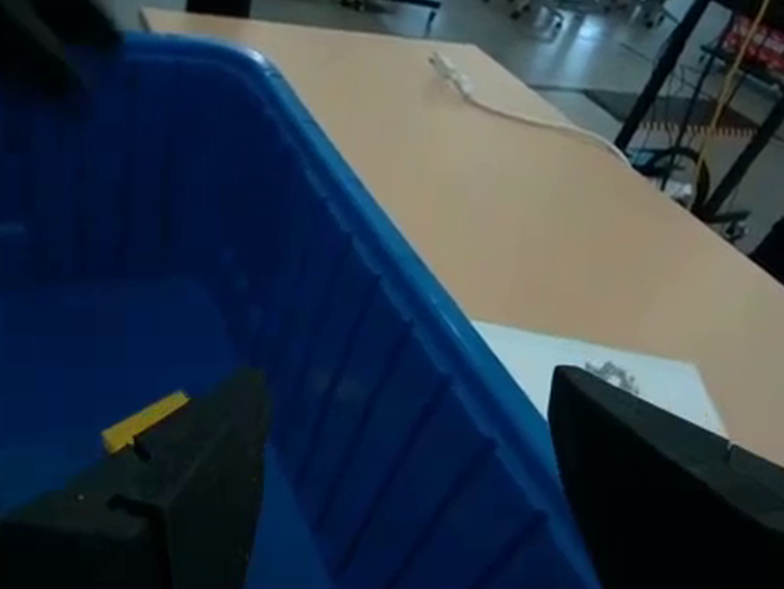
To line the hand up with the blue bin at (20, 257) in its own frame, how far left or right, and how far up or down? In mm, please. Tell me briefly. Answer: The gripper should go 260 mm left and 90 mm down.
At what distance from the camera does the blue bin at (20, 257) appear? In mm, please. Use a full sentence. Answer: The estimated depth of the blue bin at (20, 257) from the camera is 469 mm.
